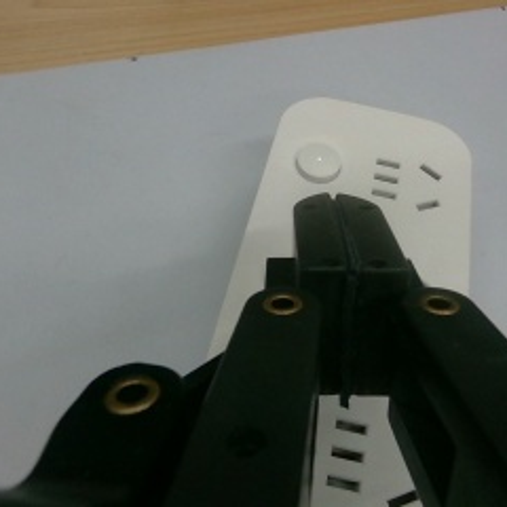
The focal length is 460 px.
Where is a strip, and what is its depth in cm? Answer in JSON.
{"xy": [423, 159], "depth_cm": 15.4}
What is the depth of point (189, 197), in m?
0.18
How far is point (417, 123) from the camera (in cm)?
16.2
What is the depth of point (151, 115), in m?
0.20
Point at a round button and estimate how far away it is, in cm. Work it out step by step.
Pixel: (320, 161)
Opposite edges: (296, 162), (341, 162)
Apparent size = 341 - 296 = 45 px
Physical size ≈ 1.4 cm
Distance = focal length × physical size / apparent size = 460 × 1.4 / 45 = 14.3 cm
